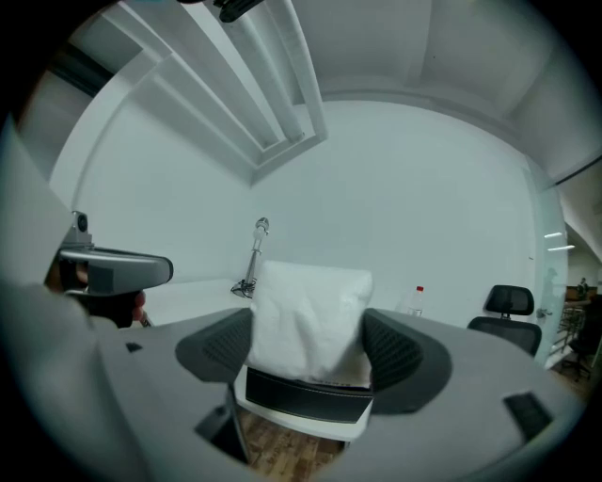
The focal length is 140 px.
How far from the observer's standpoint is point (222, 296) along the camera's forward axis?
0.608m

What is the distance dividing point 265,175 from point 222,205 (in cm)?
40.2

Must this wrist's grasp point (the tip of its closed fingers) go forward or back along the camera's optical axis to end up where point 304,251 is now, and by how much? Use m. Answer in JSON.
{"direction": "forward", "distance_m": 0.718}

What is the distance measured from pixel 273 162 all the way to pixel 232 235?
637mm

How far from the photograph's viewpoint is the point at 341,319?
0.250ft

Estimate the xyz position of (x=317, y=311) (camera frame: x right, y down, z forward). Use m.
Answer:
(0.008, 0.044, 0.082)

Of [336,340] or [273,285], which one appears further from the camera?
[273,285]

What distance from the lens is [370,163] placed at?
0.791m

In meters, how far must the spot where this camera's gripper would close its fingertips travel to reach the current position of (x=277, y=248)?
0.789

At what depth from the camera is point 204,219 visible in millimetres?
720

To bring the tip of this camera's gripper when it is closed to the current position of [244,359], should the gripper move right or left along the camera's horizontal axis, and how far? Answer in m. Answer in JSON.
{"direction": "left", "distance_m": 0.032}

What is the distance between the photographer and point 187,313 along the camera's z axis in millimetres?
380

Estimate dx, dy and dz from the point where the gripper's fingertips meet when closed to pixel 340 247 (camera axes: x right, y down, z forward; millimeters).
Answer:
(204, -13, 663)

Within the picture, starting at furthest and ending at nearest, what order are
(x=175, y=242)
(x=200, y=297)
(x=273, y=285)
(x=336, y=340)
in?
(x=175, y=242) > (x=200, y=297) > (x=273, y=285) > (x=336, y=340)

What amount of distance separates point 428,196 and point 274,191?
994 millimetres

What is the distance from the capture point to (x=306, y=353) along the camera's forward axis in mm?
72

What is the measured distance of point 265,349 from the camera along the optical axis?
0.077m

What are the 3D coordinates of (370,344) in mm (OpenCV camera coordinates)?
(42, 66, 73)

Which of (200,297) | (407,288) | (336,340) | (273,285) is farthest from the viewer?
(407,288)

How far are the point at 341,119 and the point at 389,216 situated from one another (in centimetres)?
87.4

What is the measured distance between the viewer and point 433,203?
0.648 metres

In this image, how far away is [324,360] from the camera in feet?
0.223

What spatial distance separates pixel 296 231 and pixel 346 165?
0.534 metres

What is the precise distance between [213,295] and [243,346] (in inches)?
26.70

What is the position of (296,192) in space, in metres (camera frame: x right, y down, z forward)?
(-0.050, -0.311, 0.903)

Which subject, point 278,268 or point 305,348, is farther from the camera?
point 278,268

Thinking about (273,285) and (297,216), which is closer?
(273,285)
